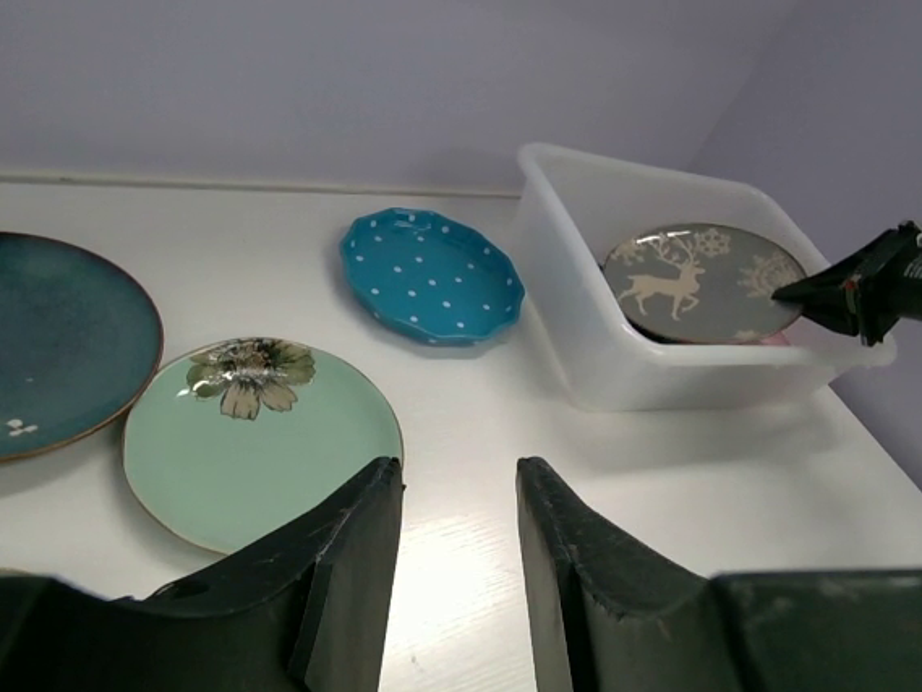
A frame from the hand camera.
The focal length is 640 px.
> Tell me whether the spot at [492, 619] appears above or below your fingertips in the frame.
In the frame, the spot at [492, 619] is below the fingertips.
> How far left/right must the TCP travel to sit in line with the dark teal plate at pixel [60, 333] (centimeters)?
Should be 30.5 cm to the left.
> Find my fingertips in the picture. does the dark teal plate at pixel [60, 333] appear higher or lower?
The dark teal plate at pixel [60, 333] is higher in the picture.
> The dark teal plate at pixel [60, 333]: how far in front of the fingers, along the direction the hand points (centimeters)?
25.0 cm ahead.
